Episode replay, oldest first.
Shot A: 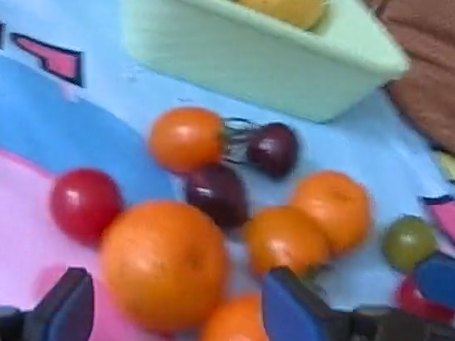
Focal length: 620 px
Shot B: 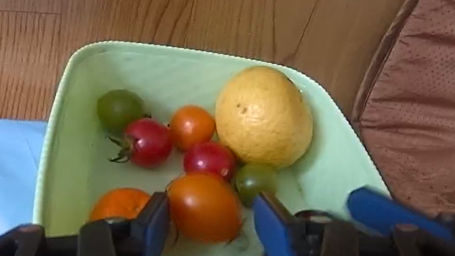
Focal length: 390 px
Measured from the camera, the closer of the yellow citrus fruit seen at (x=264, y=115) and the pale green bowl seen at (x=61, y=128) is the pale green bowl.
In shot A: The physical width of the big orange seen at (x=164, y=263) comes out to 0.04 m.
